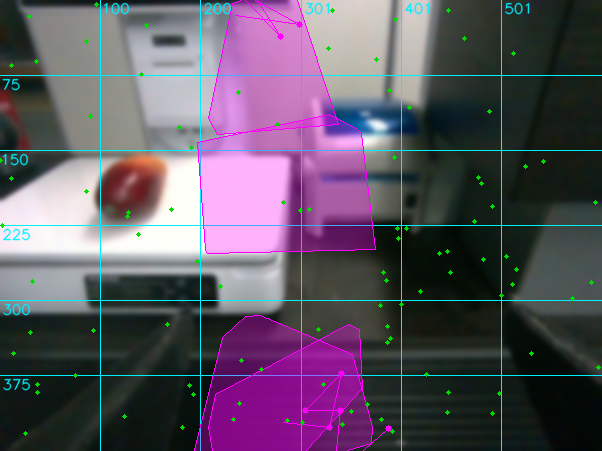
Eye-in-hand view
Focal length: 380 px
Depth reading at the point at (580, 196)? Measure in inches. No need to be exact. 11
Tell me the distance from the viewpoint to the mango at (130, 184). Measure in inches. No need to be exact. 15
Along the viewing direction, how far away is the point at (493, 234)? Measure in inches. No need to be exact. 17
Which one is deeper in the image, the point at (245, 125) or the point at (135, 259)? point at (245, 125)
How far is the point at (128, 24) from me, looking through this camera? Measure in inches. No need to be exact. 21
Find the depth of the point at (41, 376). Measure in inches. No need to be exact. 15
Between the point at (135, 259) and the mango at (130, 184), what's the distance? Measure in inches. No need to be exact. 3
